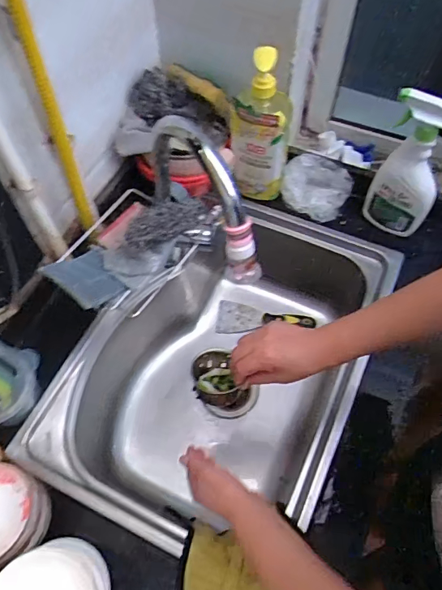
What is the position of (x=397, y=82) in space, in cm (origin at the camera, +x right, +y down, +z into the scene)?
(36.1, -43.5, 95.9)

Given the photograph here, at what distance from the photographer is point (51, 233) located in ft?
2.33

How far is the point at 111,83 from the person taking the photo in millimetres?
819

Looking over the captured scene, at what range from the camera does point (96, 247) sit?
0.66m

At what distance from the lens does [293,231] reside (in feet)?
2.77

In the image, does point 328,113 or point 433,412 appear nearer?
point 433,412

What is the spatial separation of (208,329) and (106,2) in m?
0.60

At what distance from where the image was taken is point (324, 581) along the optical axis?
38.5 cm

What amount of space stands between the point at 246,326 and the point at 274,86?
45.5cm

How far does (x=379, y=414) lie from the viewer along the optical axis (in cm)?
63.3

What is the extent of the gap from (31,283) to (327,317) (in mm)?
552

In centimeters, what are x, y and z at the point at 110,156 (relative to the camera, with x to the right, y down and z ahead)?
(-18.9, -23.6, 78.5)

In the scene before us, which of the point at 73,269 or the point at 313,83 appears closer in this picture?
the point at 73,269

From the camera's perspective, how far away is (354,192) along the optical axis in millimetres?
868

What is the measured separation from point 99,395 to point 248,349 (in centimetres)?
45.5

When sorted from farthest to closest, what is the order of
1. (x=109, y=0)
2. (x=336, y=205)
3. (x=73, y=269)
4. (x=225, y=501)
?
(x=336, y=205) > (x=109, y=0) > (x=73, y=269) > (x=225, y=501)

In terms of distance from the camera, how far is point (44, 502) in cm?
55.6

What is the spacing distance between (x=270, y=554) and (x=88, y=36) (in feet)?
2.52

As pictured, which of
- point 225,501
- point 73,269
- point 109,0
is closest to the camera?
point 225,501

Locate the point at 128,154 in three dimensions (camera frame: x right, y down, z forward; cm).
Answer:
(-16.0, -24.2, 79.2)

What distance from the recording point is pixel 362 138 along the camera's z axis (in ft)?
3.03

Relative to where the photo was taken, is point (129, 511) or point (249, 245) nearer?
point (249, 245)

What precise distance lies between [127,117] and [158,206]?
248 millimetres
